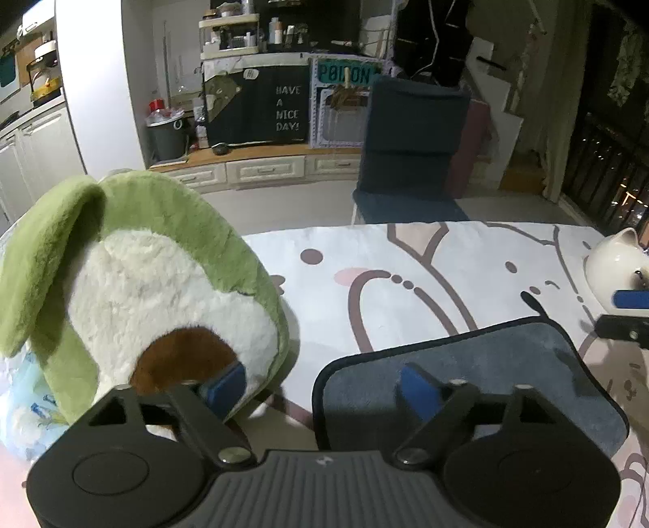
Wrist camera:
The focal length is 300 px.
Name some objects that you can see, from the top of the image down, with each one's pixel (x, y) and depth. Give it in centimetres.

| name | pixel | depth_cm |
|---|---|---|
| black chalkboard sign | [270, 104] | 142.6 |
| dark blue chair | [413, 131] | 83.1 |
| gray bucket | [168, 139] | 143.0 |
| white drawer cabinet | [323, 166] | 170.6 |
| white drawer cabinet | [260, 171] | 164.2 |
| white drawer cabinet | [207, 178] | 160.9 |
| green avocado plush toy | [134, 278] | 12.6 |
| dark gray mat | [356, 405] | 20.8 |

